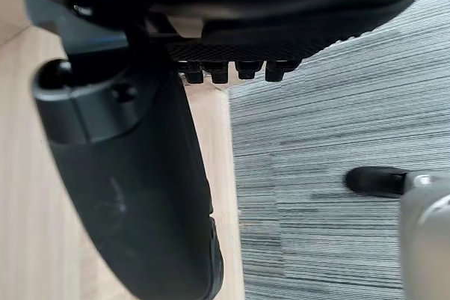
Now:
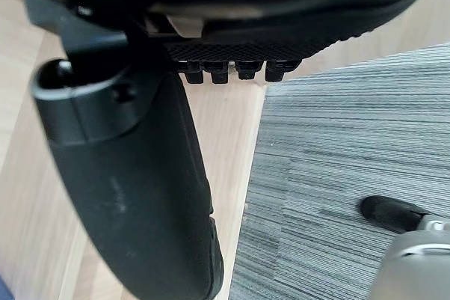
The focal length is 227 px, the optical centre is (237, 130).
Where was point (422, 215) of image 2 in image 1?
[403, 174]
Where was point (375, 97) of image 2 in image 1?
[332, 77]
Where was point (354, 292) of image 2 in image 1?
[364, 265]
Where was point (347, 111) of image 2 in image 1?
[311, 96]
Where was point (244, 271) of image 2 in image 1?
[254, 279]
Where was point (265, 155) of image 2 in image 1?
[245, 156]
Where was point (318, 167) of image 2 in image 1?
[297, 155]
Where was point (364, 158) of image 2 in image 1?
[336, 136]
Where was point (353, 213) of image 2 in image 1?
[342, 190]
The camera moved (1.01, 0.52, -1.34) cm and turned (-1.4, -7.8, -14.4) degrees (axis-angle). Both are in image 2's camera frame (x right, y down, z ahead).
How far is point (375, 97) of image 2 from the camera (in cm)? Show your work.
In image 1: (332, 77)
Lens distortion: small
With the camera's turn undone = (332, 77) rotated by (1.4, 7.8, 14.4) degrees = (383, 98)
Shift in x = 383 - 375 = 8 px, too small to triangulate
Depth ≈ 57.1 cm
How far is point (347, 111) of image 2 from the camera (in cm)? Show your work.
In image 1: (311, 96)
Lens distortion: small
With the camera's turn undone = (311, 96) rotated by (1.4, 7.8, 14.4) degrees = (354, 113)
Shift in x = 354 - 347 = 7 px, too small to triangulate
Depth ≈ 59.7 cm
